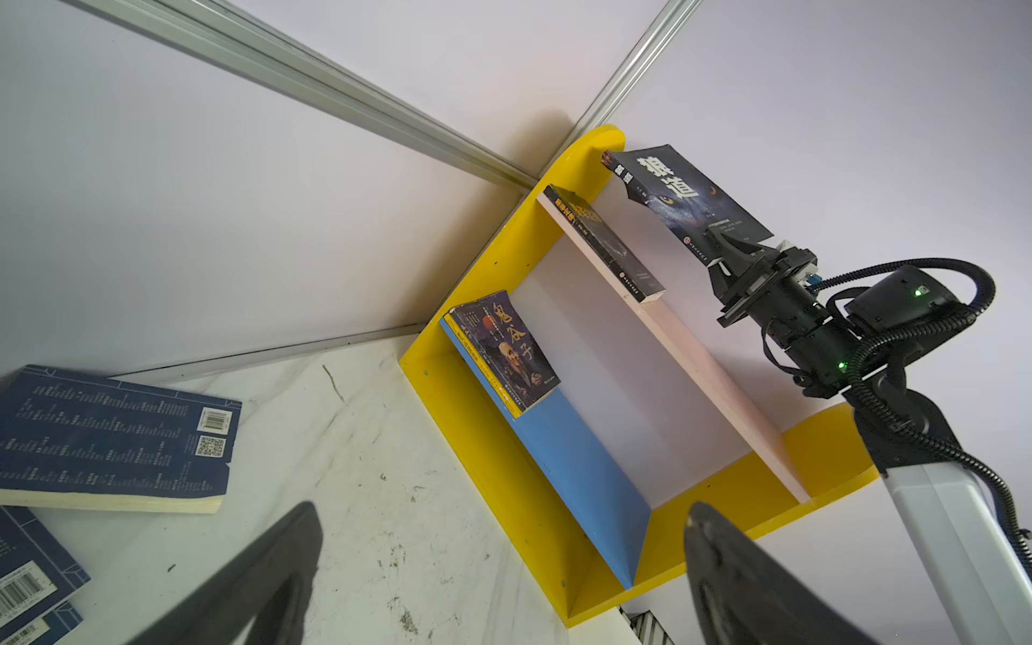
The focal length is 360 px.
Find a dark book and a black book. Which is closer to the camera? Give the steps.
Dark book: pixel (105, 444), depth ≈ 35.2 cm
Black book: pixel (560, 200), depth ≈ 52.9 cm
Compare the depths: 35.2 < 52.9
Closer: dark book
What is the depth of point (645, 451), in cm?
69.8
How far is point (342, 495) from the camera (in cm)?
48.9
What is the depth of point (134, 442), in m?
0.369
